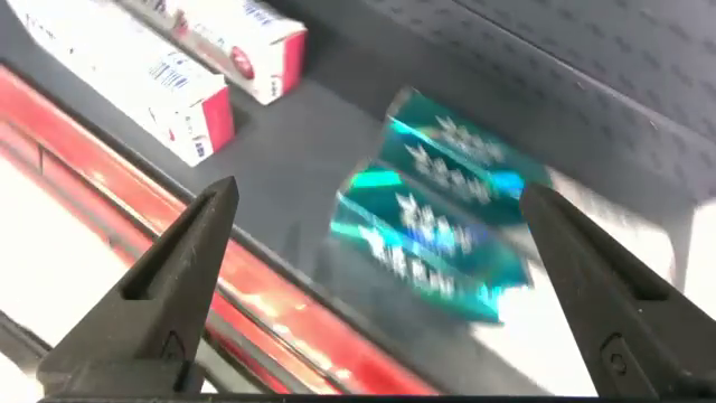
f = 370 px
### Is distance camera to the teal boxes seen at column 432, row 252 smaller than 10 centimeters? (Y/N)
N

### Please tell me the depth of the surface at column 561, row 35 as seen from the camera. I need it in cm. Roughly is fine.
32

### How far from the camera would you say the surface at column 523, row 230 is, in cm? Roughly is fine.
28

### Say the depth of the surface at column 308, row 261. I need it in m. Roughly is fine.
0.27

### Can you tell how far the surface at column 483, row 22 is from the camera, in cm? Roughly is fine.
35

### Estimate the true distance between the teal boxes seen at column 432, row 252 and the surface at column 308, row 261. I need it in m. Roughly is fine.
0.09

